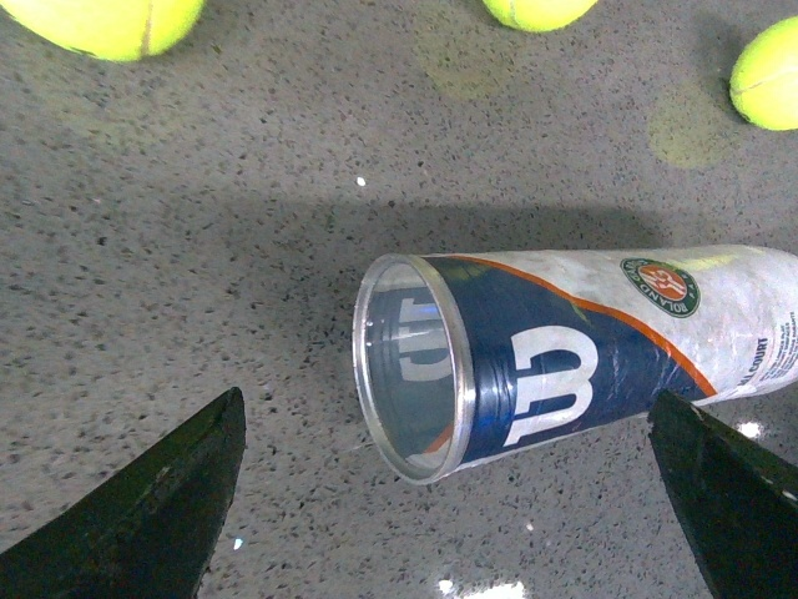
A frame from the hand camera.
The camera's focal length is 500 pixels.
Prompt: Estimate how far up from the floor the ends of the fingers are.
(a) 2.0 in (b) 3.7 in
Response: b

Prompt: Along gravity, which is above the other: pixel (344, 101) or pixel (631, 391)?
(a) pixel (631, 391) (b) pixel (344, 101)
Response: a

